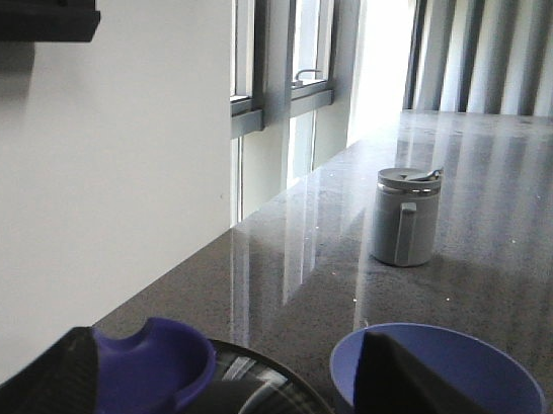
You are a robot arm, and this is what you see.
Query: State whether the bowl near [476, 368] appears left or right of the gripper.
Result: Right, I think.
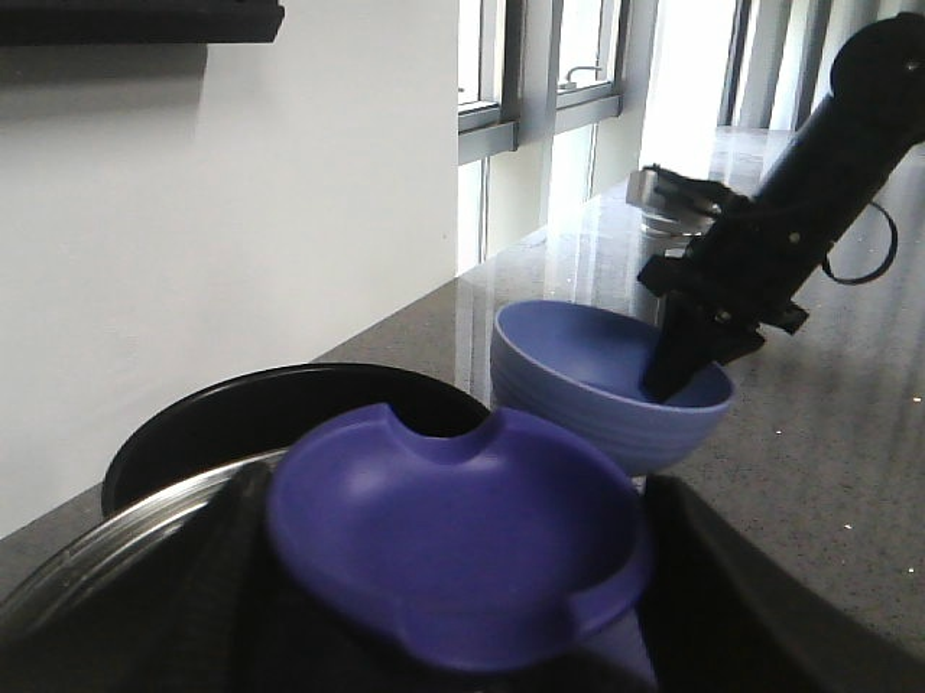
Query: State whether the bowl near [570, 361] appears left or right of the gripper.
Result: Right, I think.
